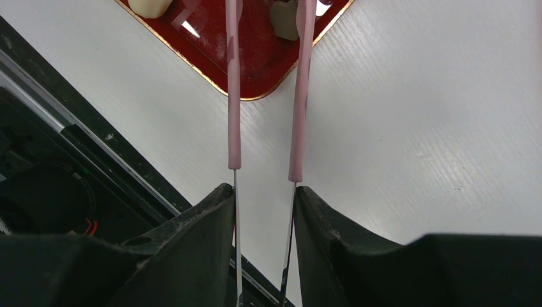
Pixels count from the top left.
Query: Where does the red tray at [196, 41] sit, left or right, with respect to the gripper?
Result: Left.
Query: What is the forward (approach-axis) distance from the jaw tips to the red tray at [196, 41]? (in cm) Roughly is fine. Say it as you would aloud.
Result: Eleven centimetres.
